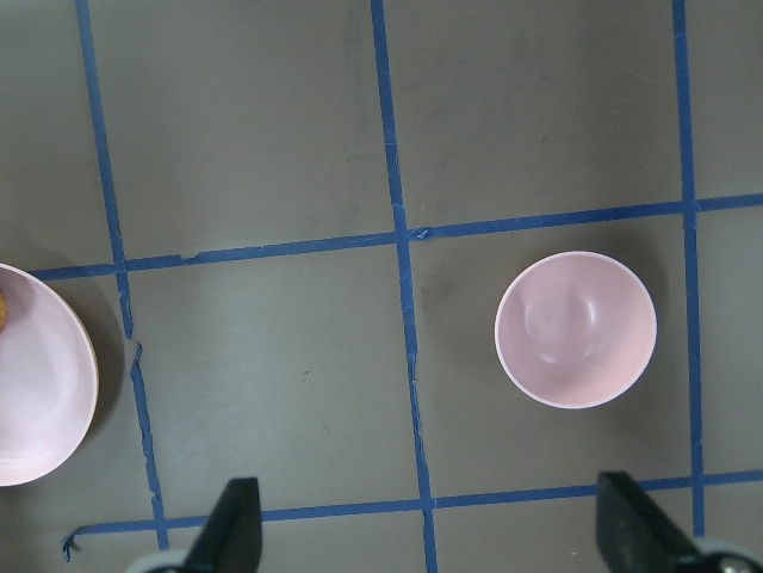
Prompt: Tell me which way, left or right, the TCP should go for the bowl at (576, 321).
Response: Right

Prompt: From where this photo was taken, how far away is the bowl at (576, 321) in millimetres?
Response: 462mm

